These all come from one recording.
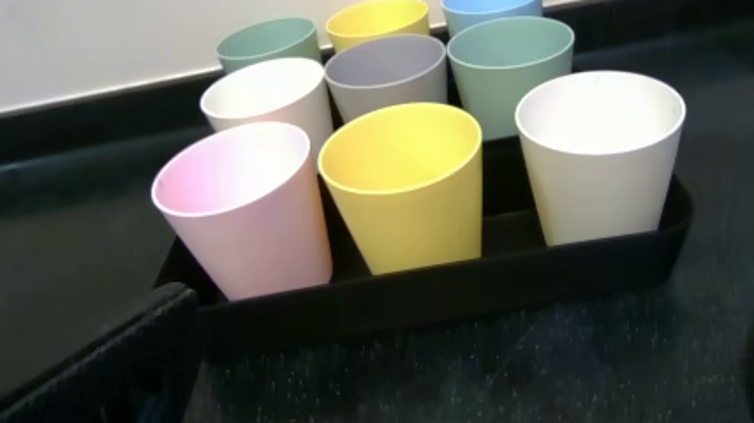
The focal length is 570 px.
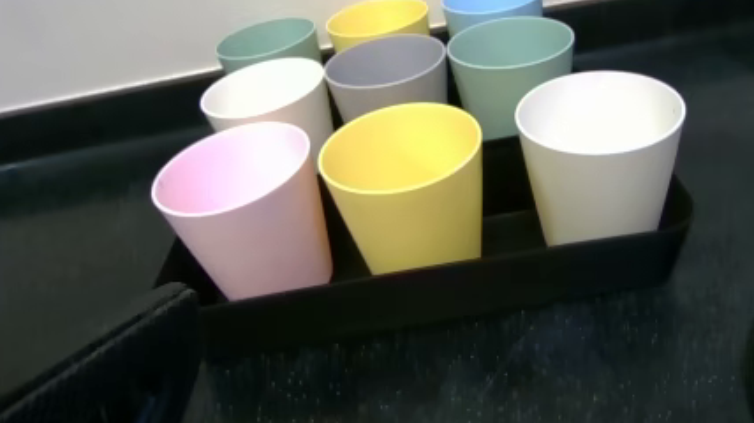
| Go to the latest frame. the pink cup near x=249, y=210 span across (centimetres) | 6.6 |
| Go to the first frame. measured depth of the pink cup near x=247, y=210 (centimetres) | 24.5 |
